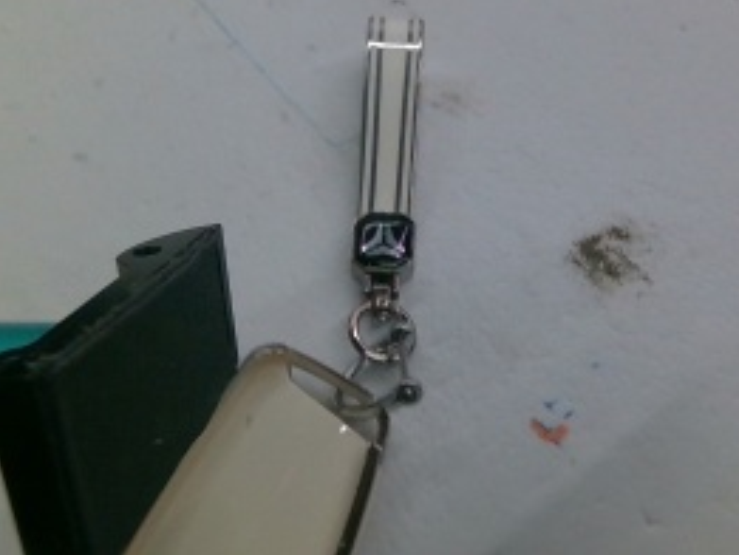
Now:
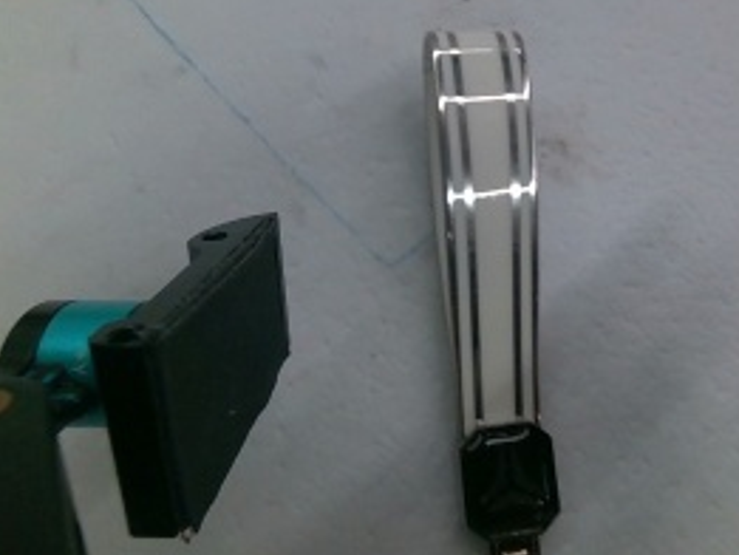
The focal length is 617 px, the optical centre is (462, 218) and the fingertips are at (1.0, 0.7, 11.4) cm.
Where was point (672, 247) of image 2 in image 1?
[523, 155]
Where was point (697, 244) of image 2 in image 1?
[541, 155]
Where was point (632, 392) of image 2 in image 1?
[483, 227]
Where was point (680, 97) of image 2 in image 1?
[540, 81]
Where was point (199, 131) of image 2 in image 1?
[202, 57]
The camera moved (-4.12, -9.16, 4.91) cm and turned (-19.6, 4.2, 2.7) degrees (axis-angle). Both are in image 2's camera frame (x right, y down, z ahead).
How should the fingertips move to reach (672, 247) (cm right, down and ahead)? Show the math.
Same point in image 1: (523, 155)
Lens distortion: small
Corrected for the turn = (523, 155) rotated by (19.6, -4.2, -2.7) degrees = (472, -77)
Disparity in y = -77 - 247 = -324 px
Pixels from centre = -77 - 218 = -295 px
Depth = (focal length · move down - pixels from centre · move ahead) / disparity = (617 · (-9.16) - (-295) · 4.91) / (-324) = (-5651.72 - (-1448.45)) / (-324) = -4203.27 / (-324) = 13.0 cm
Right of the camera = (x - centre x) · depth / focal length = (672 - 462) · 13.0 / 617 = 4.4 cm
Down from the camera = (y - centre y) · depth / focal length = (247 - 218) · 13.0 / 617 = 0.6 cm
Offset = (right, down, depth) - fingertips = (4.4, 0.6, 13.0) - (1.0, 0.7, 11.4) = (3.4, -0.1, 1.6) cm
If I closed now, would that point be between the fingertips? no
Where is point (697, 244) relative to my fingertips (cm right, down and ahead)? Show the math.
Same point in image 1: (541, 155)
Lens distortion: small
Corrected for the turn = (541, 155) rotated by (19.6, -4.2, -2.7) degrees = (492, -77)
Disparity in y = -77 - 244 = -321 px
Pixels from centre = -77 - 218 = -295 px
Depth = (focal length · move down - pixels from centre · move ahead) / disparity = (617 · (-9.16) - (-295) · 4.91) / (-321) = (-5651.72 - (-1448.45)) / (-321) = -4203.27 / (-321) = 13.1 cm
Right of the camera = (x - centre x) · depth / focal length = (697 - 462) · 13.1 / 617 = 5.0 cm
Down from the camera = (y - centre y) · depth / focal length = (244 - 218) · 13.1 / 617 = 0.6 cm
Offset = (right, down, depth) - fingertips = (5.0, 0.6, 13.1) - (1.0, 0.7, 11.4) = (4.0, -0.1, 1.7) cm
If I closed now, would that point be between the fingertips? no
